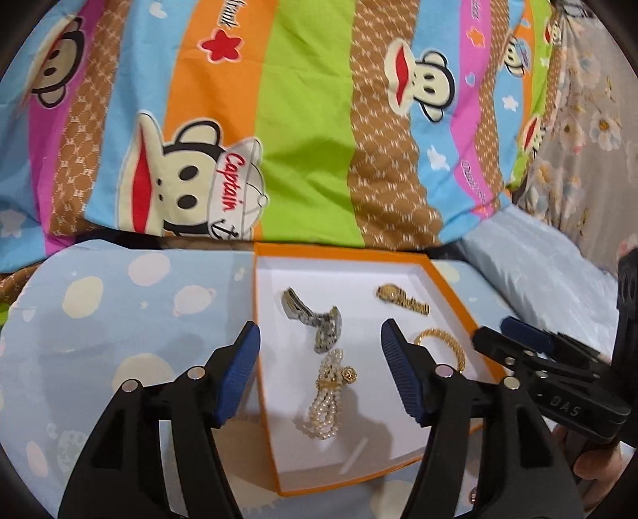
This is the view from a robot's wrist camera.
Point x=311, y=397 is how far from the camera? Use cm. 15.3
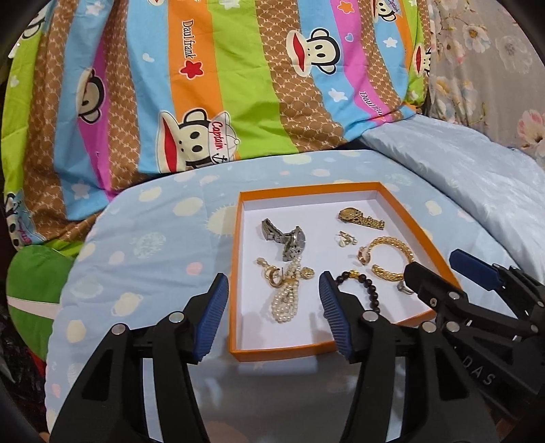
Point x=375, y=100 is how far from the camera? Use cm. 57.8
